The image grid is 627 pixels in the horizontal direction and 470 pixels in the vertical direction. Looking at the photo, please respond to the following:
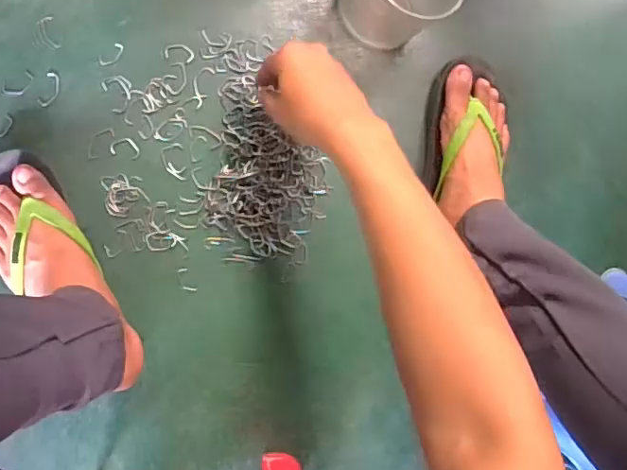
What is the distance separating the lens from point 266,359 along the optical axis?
0.638 meters

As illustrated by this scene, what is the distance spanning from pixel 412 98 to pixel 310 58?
211 mm

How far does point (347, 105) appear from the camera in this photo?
461 mm

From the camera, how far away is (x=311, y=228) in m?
0.640

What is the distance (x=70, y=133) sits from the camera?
579 millimetres

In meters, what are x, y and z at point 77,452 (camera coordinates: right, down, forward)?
(-0.259, 0.252, 0.594)

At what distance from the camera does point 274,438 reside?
64.5 cm

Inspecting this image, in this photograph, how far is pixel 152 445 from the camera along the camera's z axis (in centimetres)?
61.5

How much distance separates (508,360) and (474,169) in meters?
0.300

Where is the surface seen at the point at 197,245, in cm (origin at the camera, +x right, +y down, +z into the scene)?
(-12.3, 1.1, 61.1)

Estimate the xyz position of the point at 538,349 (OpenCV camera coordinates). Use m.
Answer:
(0.189, 0.087, 0.444)

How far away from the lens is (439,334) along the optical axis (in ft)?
1.148

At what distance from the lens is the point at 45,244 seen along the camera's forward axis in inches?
20.25

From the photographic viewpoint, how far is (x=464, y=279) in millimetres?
379
